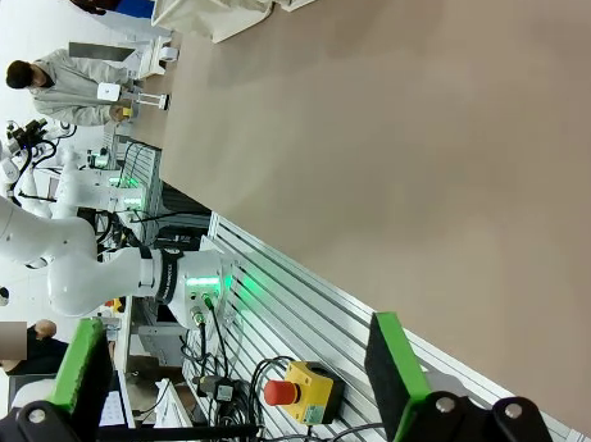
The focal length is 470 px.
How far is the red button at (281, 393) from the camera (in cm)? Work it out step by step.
Real span ≈ 4.7 cm
Endpoints: (264, 393), (298, 393)
Apparent span = 298 − 264 = 34 px
Depth = focal length × real span ÷ apparent span = 470 × 4.7 ÷ 34 = 65.0 cm
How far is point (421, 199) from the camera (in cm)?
35.3
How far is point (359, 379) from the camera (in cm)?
60.0
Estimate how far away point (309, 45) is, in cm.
54.3
